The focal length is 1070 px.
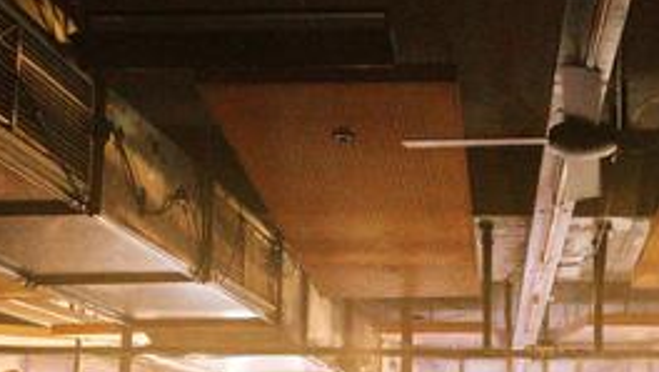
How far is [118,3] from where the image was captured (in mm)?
4968

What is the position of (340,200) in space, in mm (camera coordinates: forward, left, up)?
(5724, -66, -81)

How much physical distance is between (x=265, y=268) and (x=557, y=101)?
12.7ft

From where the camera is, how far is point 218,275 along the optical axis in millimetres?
6284

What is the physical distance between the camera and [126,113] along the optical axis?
17.0 ft

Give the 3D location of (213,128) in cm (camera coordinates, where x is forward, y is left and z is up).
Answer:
(664, 67, 33)

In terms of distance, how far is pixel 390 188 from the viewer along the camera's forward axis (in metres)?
5.46

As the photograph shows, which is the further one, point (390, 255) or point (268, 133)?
point (390, 255)

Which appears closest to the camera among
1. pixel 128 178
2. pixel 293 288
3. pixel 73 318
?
pixel 128 178

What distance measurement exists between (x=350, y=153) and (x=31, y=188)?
1384mm

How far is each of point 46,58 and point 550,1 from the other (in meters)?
2.08

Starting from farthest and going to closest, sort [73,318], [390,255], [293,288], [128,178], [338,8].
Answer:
[73,318]
[293,288]
[390,255]
[128,178]
[338,8]

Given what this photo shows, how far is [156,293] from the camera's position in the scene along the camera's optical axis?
6365 mm

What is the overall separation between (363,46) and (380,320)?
673cm

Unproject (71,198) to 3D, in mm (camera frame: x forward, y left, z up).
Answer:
(4535, 1015, -60)

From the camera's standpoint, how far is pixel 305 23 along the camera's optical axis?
4252mm

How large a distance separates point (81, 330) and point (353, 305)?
2.76m

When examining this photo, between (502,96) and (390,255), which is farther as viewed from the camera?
(390,255)

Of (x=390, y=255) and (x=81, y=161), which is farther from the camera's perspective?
(x=390, y=255)

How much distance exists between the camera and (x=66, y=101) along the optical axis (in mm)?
4523

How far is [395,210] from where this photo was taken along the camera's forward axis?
19.2 ft

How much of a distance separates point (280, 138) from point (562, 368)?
10.6m

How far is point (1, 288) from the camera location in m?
6.28
